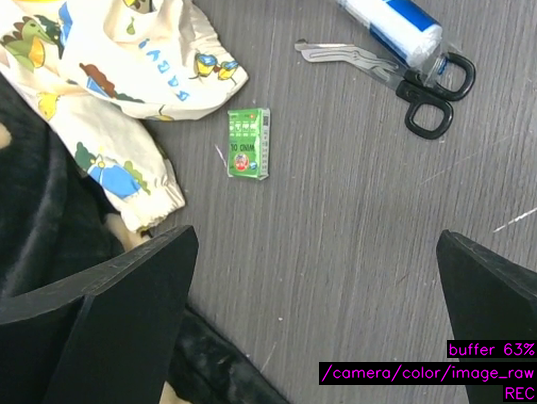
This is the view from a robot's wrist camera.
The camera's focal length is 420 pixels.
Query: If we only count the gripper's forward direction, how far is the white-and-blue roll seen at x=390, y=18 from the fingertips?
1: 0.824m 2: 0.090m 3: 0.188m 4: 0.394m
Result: 3
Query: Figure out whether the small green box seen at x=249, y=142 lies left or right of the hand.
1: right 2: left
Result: 2
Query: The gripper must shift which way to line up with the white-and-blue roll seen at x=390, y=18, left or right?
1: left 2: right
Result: 2
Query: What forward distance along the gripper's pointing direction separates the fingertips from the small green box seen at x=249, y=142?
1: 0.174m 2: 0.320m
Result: 1
